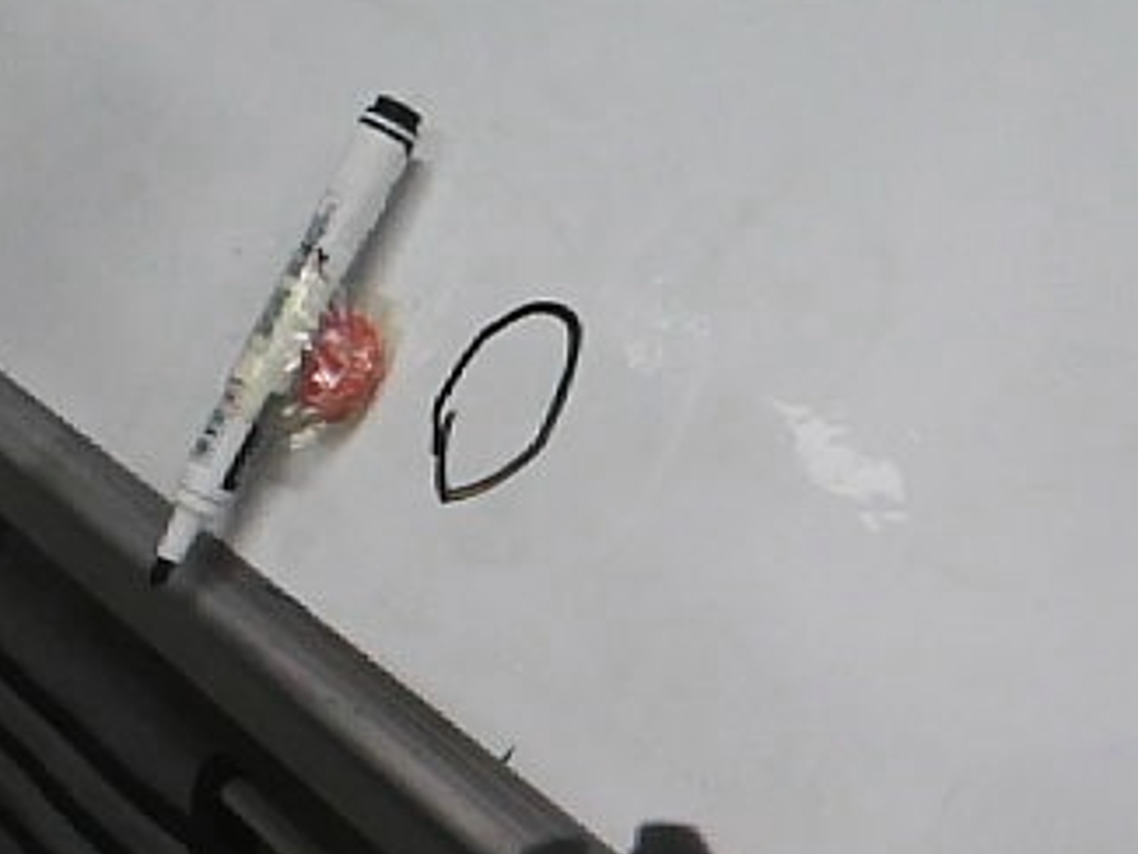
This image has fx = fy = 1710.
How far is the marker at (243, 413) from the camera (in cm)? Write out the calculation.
Real span ≈ 13.8 cm
Edge pixels: (159, 582), (400, 104)
Span in the image = sqrt((400 - 159)^2 + (582 - 104)^2) = 535 px
Distance = focal length * real span / span in the image = 1710 * 13.8 / 535 = 44.1 cm
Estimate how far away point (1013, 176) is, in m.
0.355
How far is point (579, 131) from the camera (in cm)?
42.5
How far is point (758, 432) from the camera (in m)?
0.375
